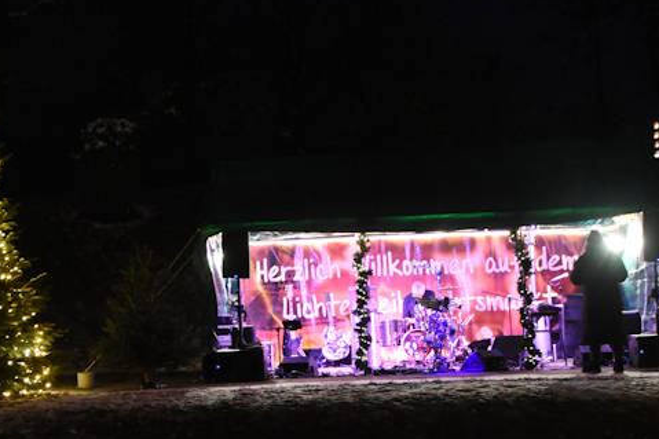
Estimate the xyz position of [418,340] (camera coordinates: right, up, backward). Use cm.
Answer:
(144, -196, -1352)

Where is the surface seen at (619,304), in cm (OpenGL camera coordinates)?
(387, -114, -1121)

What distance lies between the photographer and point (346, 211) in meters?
13.6

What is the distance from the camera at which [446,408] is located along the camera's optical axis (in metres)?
7.65

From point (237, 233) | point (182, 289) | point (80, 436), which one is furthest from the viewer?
point (182, 289)

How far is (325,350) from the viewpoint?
45.9 ft

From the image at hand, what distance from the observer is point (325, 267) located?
1503 centimetres

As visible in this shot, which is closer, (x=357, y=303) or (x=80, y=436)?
(x=80, y=436)

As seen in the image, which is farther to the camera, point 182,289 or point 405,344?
point 182,289

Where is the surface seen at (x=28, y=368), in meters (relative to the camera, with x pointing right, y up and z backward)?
(-4.27, -2.11, -11.72)

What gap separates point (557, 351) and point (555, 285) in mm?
1376

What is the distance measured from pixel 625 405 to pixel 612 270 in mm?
3829

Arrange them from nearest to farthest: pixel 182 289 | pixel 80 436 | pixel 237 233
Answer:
pixel 80 436 < pixel 237 233 < pixel 182 289

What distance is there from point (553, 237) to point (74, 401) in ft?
30.1

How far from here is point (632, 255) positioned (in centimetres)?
1439

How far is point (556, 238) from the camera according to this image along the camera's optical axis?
15189mm

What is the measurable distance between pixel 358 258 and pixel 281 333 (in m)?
2.15

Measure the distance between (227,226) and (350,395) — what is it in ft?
18.0

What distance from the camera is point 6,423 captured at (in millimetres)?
7758

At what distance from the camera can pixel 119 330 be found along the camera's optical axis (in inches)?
533

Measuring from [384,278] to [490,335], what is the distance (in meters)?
2.13

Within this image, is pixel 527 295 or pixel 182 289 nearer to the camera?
pixel 527 295

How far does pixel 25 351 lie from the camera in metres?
11.8
